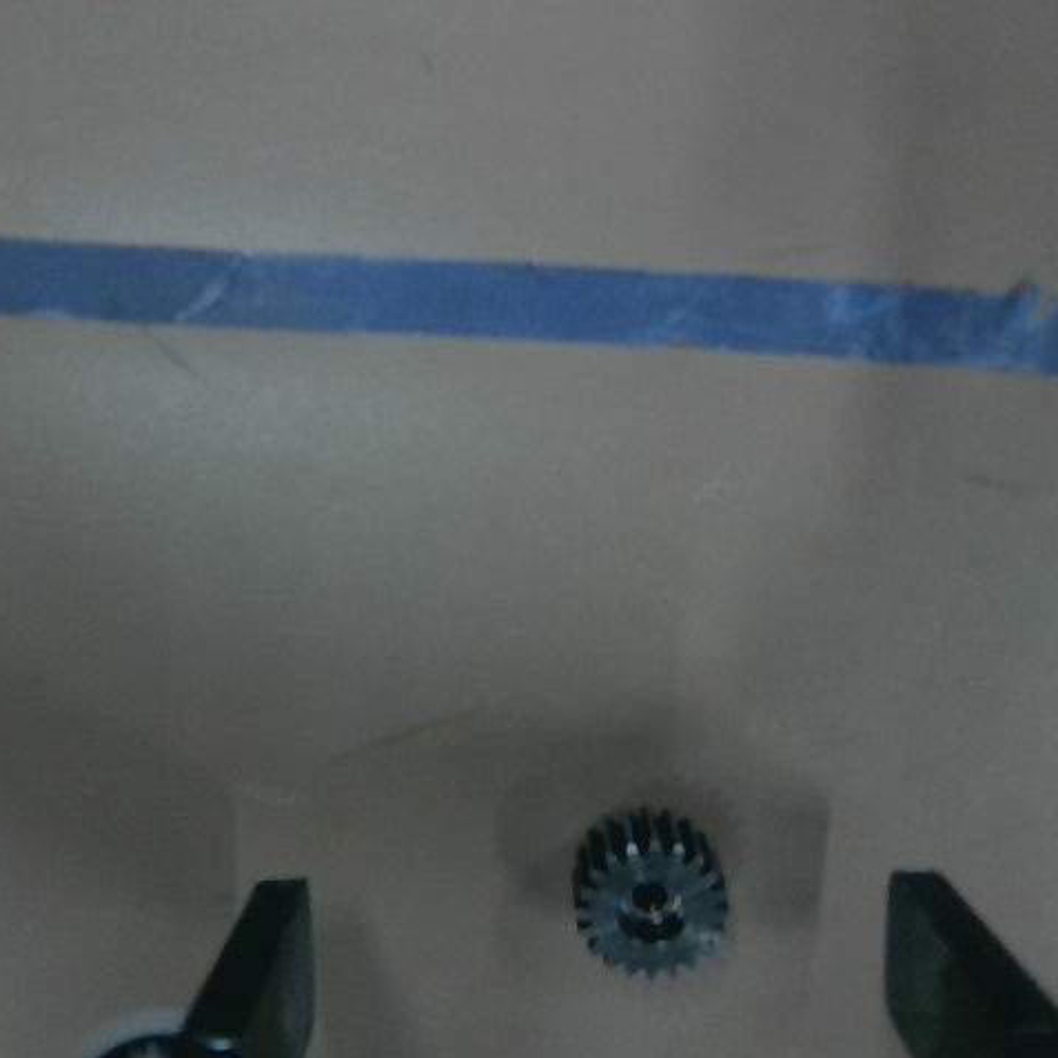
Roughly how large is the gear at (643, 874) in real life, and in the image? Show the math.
True span ≈ 2.3 cm
Endpoints: (628, 814), (667, 969)
Span in pixels = sqrt((667 - 628)^2 + (969 - 814)^2) = 160 px
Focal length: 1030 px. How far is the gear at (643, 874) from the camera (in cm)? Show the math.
Depth = focal length * true span / span in pixels = 1030 * 2.3 / 160 = 14.8 cm
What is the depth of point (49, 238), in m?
0.134
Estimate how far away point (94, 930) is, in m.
0.157
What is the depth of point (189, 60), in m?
0.129
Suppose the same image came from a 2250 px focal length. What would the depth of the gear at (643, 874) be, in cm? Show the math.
Depth = focal length * true span / span in pixels = 2250 * 2.3 / 160 = 32.3 cm
